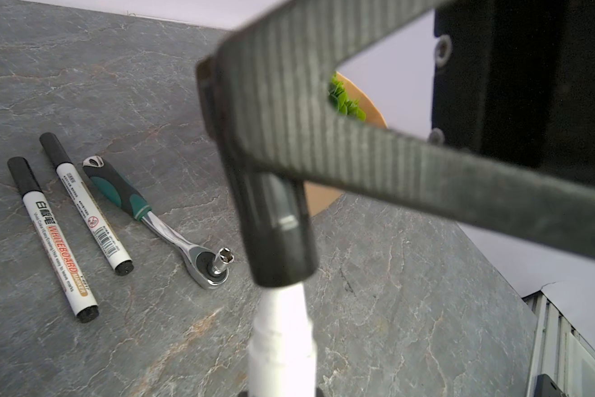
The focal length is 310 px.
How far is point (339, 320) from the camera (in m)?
0.320
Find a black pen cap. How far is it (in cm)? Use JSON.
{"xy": [19, 168], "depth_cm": 23.6}
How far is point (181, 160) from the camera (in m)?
0.334
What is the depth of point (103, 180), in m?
0.259
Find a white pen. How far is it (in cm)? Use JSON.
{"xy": [118, 258], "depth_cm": 23.4}
